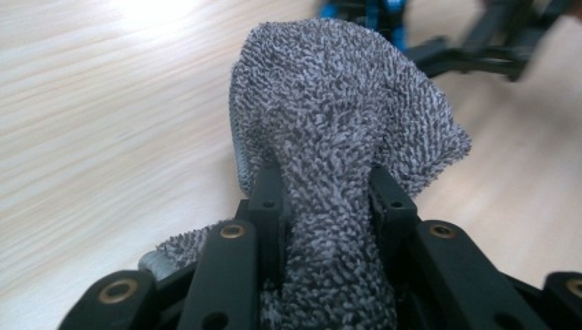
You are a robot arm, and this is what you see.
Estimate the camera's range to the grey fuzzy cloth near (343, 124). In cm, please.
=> 8.5
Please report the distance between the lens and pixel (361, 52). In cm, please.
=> 9.9
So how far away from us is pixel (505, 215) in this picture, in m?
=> 0.191
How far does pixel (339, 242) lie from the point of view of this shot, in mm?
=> 69
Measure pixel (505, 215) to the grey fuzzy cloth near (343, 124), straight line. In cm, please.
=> 16.8
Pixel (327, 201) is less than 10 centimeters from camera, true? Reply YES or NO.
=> YES
